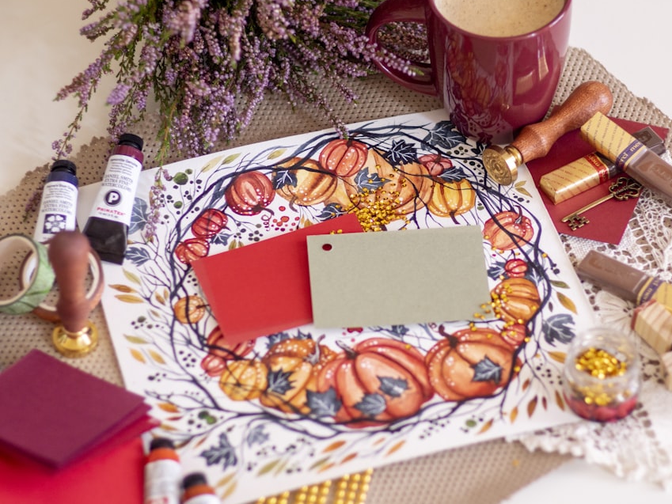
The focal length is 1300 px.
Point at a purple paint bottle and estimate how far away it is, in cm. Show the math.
Location: (115, 200)
Edge pixels: (101, 259), (131, 134)
Span in the image = √((131 − 101)² + (259 − 134)²) = 129 px
Physical span ≈ 6.8 cm
Distance = focal length × physical span / span in the image = 1300 × 6.8 / 129 = 68.5 cm
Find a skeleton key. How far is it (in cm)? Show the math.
Location: (615, 192)
Edge pixels: (563, 222), (637, 182)
Span in the image = √((637 − 563)² + (222 − 182)²) = 84 px
Physical span ≈ 4.6 cm
Distance = focal length × physical span / span in the image = 1300 × 4.6 / 84 = 71.2 cm
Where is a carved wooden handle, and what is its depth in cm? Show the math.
Location: (547, 131)
Edge pixels: (488, 172), (607, 87)
Span in the image = √((607 − 488)² + (172 − 87)²) = 146 px
Physical span ≈ 8.0 cm
Distance = focal length × physical span / span in the image = 1300 × 8.0 / 146 = 71.2 cm
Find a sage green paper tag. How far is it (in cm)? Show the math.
Location: (397, 276)
Edge pixels: (310, 282), (484, 271)
Span in the image = √((484 − 310)² + (282 − 271)²) = 174 px
Physical span ≈ 9.0 cm
Distance = focal length × physical span / span in the image = 1300 × 9.0 / 174 = 67.2 cm
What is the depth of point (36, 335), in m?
0.663
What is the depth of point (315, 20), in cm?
70.3
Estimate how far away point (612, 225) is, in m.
0.695
